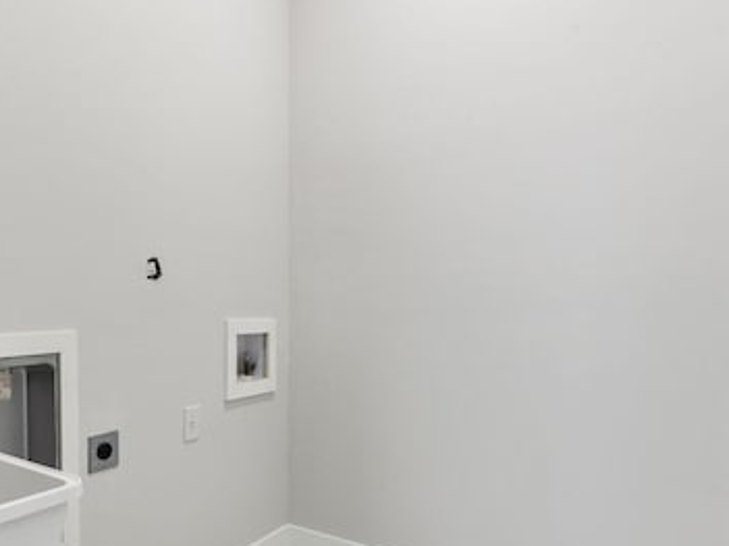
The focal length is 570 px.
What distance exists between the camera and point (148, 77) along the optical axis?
63.6 inches

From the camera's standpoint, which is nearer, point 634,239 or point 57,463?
point 57,463

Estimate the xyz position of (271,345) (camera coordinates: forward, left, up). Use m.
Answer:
(2.16, 0.37, -0.28)

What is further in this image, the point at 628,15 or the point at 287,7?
the point at 287,7

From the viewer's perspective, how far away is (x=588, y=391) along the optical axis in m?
1.83

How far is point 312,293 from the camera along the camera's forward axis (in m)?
2.25

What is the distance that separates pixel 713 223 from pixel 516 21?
0.82 m

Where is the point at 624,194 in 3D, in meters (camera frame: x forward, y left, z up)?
(1.81, -0.70, 0.22)

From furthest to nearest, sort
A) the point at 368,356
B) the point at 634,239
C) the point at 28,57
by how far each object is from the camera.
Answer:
the point at 368,356, the point at 634,239, the point at 28,57

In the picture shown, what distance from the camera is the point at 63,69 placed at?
135 cm

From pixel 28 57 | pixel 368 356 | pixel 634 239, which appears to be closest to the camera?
pixel 28 57

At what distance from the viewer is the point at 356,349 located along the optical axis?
2.16 meters

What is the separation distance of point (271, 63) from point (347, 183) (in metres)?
0.55

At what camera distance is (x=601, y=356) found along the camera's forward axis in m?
1.83

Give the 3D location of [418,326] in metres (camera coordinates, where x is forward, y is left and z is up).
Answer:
(2.06, -0.17, -0.19)

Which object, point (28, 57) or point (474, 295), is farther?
point (474, 295)

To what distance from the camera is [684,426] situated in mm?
1732

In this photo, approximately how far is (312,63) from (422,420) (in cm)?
140

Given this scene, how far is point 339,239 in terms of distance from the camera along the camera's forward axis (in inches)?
87.0

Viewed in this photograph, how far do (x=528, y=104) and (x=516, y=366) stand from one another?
2.66 feet

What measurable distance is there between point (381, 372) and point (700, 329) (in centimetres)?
93

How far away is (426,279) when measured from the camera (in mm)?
2058

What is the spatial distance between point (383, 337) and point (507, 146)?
75 cm
